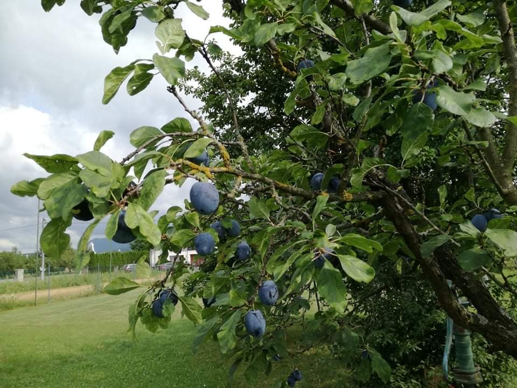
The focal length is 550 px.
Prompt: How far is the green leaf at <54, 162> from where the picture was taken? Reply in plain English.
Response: The distance from the camera to the green leaf at <54, 162> comes out to 626 millimeters.

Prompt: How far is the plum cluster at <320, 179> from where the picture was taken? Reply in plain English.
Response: The distance from the camera to the plum cluster at <320, 179> comes out to 1078 millimeters.

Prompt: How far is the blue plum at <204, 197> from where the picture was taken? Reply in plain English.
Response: The distance from the camera to the blue plum at <204, 197> comes out to 766 millimeters.

